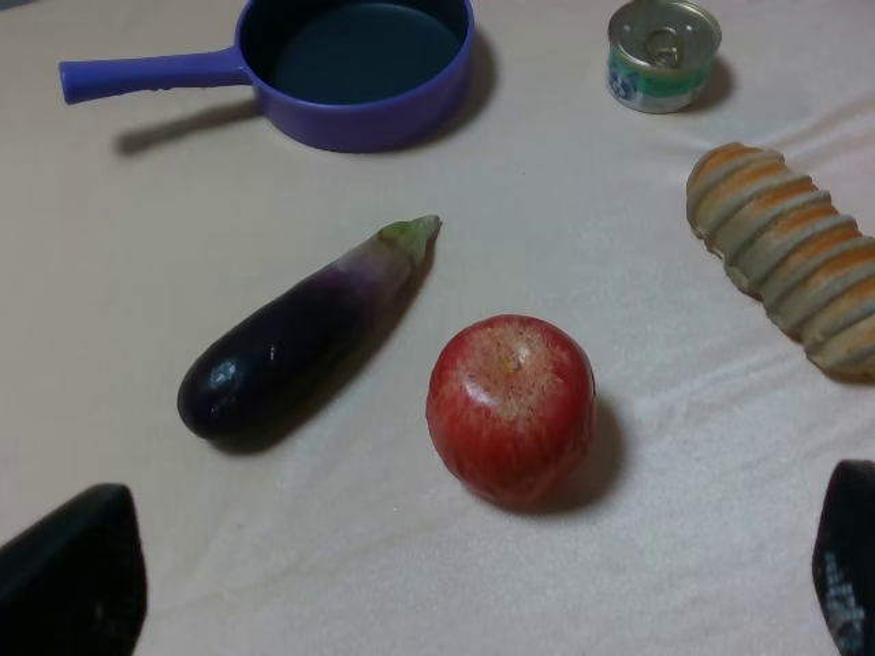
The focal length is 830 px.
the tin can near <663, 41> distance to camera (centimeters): 47.9
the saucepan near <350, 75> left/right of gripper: left
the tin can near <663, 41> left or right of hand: right
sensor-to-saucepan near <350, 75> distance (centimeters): 50.1
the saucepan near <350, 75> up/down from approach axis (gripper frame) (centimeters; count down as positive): -2.1
